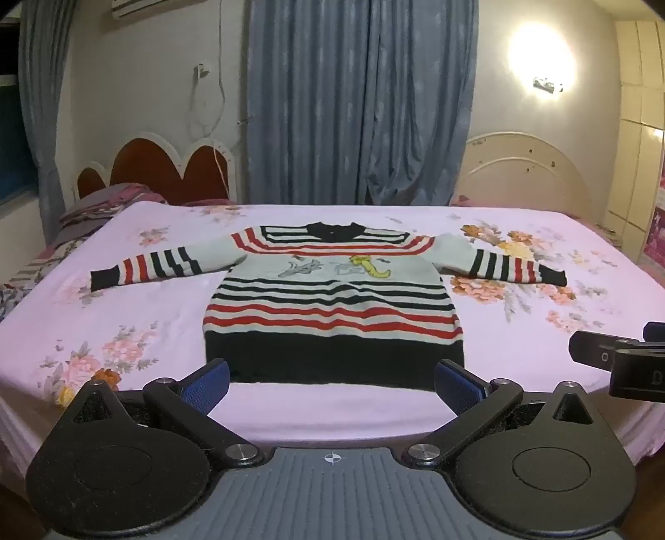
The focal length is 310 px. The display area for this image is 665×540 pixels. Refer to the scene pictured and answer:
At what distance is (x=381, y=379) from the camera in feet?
1.295

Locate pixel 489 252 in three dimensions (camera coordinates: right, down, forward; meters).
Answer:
(0.414, -0.050, 0.754)

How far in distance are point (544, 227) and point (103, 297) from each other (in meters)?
1.331

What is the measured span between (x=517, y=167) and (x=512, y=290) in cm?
194.5

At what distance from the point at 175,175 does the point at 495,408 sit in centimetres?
228.8

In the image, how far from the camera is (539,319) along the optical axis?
501 mm

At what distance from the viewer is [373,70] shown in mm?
1661

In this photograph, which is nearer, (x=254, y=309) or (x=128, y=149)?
(x=254, y=309)

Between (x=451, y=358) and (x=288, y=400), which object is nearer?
(x=288, y=400)

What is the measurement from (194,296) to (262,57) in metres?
1.784

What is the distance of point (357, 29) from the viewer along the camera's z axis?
1.554 meters

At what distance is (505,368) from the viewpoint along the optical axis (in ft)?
1.311

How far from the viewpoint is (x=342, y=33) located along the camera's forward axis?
1.557 m

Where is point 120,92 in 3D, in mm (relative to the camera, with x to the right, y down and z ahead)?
(-1571, -1351, 1647)

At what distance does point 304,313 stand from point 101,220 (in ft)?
5.026

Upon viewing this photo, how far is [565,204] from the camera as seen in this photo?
2114 millimetres

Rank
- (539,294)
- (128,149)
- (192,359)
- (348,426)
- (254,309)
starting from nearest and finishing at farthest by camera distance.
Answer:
(348,426) → (192,359) → (254,309) → (539,294) → (128,149)

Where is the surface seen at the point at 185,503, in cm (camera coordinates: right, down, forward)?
(-2.7, 4.1, 4.0)

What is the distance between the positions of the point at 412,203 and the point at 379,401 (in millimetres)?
1800

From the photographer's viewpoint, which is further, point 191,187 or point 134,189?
point 191,187

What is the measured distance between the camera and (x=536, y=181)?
2046 millimetres

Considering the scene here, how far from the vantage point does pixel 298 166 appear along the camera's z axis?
195.3 centimetres

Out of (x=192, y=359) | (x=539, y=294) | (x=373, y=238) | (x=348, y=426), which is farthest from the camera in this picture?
(x=373, y=238)
